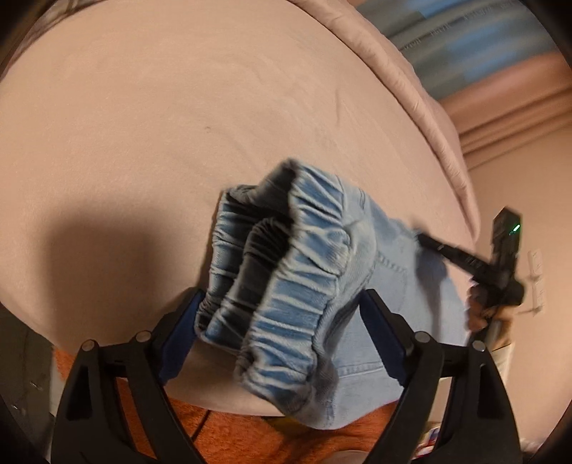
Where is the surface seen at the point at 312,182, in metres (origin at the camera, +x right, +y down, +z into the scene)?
(0.011, -0.021, 0.092)

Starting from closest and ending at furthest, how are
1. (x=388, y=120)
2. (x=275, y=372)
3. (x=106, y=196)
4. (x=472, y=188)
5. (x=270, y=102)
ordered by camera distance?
(x=275, y=372), (x=106, y=196), (x=270, y=102), (x=388, y=120), (x=472, y=188)

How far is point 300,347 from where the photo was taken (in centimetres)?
7.9

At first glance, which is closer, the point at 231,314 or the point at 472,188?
the point at 231,314

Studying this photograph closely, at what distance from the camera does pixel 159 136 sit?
0.119m

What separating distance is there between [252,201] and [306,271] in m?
0.052

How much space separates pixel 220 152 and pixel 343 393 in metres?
0.211

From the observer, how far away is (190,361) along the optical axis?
0.329 feet

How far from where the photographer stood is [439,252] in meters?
0.225

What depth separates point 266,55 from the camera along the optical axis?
0.214m

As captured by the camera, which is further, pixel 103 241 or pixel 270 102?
pixel 270 102

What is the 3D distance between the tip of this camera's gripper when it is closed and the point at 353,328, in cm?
7.3

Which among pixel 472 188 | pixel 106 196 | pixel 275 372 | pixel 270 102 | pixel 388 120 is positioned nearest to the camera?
pixel 275 372

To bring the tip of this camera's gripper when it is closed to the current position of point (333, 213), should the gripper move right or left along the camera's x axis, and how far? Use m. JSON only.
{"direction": "right", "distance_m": 0.020}

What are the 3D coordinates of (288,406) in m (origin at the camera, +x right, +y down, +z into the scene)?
(0.001, 0.073, 0.072)

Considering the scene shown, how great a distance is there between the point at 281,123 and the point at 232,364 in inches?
7.78

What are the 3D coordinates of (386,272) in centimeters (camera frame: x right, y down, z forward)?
(9.9, 3.9, 20.2)

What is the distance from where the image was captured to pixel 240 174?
0.485ft

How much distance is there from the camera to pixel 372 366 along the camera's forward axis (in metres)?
0.162

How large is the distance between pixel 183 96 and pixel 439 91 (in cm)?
156.9

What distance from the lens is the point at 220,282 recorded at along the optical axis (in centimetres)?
11.1

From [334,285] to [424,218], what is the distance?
378mm

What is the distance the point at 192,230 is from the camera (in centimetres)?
12.1

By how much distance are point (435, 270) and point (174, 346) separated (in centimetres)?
34.3

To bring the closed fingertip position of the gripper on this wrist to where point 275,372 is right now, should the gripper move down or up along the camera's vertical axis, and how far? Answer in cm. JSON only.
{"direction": "down", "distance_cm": 1.8}

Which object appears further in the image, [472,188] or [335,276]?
[472,188]

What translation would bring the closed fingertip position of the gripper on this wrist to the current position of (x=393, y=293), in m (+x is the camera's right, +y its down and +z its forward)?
(0.110, 0.027, 0.074)
